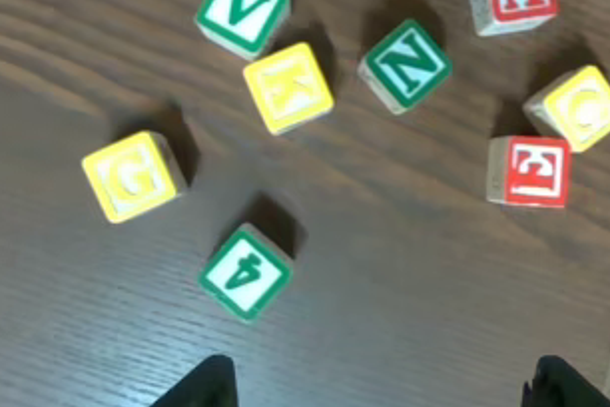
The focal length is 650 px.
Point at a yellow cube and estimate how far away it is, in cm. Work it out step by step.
Location: (286, 76)
Edge pixels: (273, 54), (304, 123)
Size in pixels = √((304 - 273)² + (123 - 54)²) = 76 px
Actual size ≈ 3.2 cm
Depth = focal length · actual size / size in pixels = 650 · 3.2 / 76 = 27.4 cm
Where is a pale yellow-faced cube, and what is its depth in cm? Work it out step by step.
Location: (575, 110)
Edge pixels: (546, 133), (609, 88)
Size in pixels = √((609 - 546)² + (133 - 88)²) = 77 px
Actual size ≈ 3.4 cm
Depth = focal length · actual size / size in pixels = 650 · 3.4 / 77 = 28.7 cm
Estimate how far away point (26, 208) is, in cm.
29.2
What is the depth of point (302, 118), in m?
0.276
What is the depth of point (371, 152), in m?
0.310
